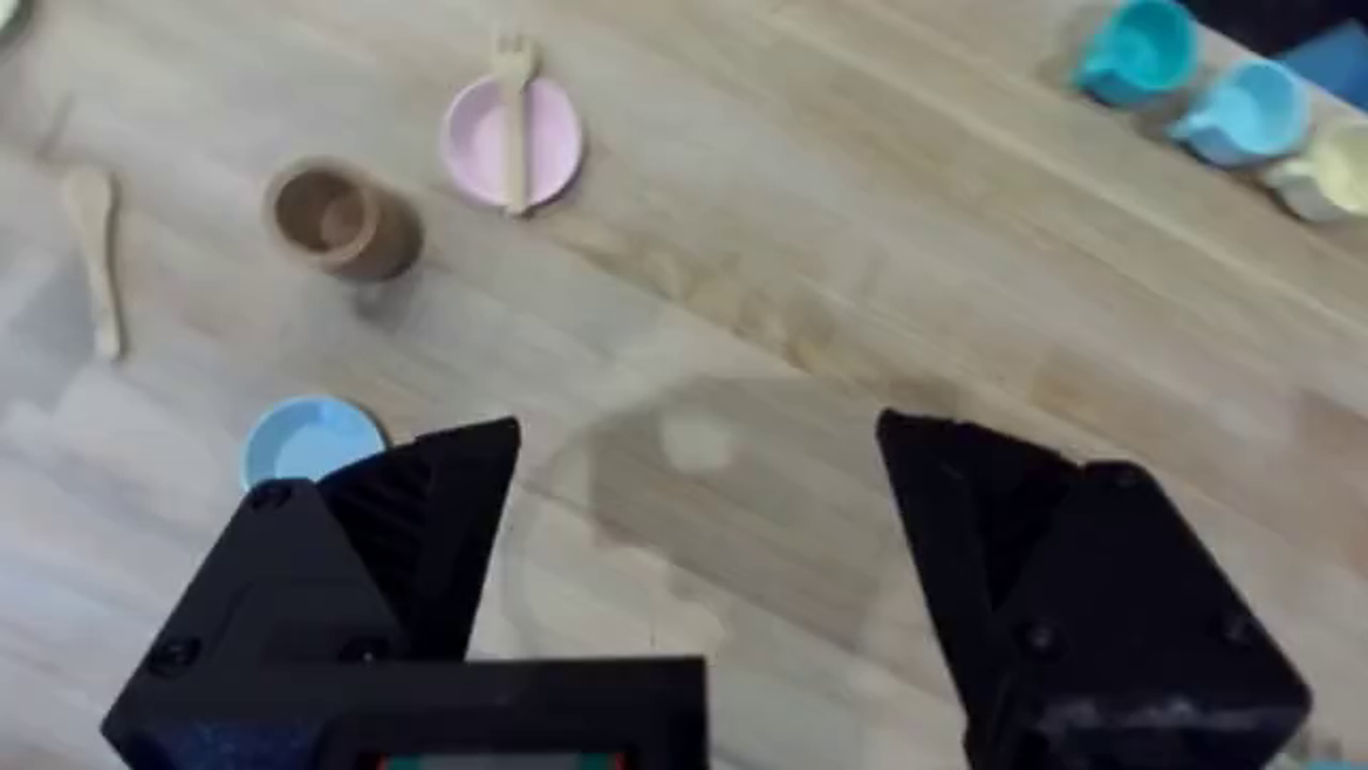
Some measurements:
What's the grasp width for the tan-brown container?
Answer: approx. 2.1 inches
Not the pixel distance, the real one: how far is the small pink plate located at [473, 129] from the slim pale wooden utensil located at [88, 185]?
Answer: approx. 8.5 inches
